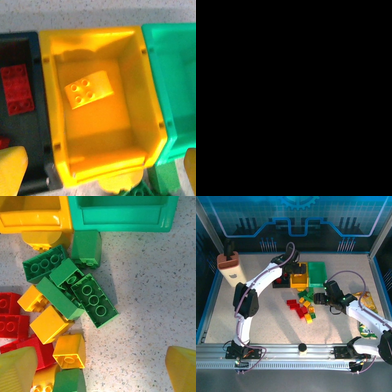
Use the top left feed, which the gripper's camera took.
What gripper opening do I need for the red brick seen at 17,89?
3.3 centimetres.
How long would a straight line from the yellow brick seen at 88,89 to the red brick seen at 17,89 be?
9.3 centimetres.
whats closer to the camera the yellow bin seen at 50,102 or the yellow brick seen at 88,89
The yellow bin.
